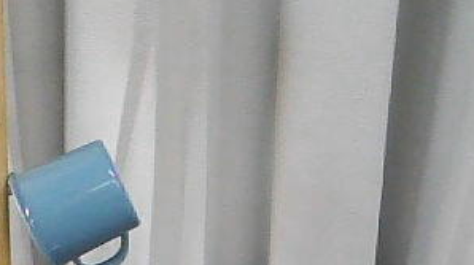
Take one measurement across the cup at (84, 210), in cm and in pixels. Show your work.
True size ≈ 6.5 cm
Edges: (32, 235), (124, 192)
Size in pixels = sqrt((124 - 32)^2 + (235 - 192)^2) = 102 px
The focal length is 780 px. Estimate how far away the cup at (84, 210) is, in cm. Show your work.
Distance from the camera = focal length * true size / size in pixels = 780 * 6.5 / 102 = 49.7 cm
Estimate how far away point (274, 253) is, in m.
0.701
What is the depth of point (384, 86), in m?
0.631
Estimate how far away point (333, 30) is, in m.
0.618
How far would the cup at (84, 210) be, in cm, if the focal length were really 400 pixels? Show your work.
Distance from the camera = focal length * true size / size in pixels = 400 * 6.5 / 102 = 25.5 cm
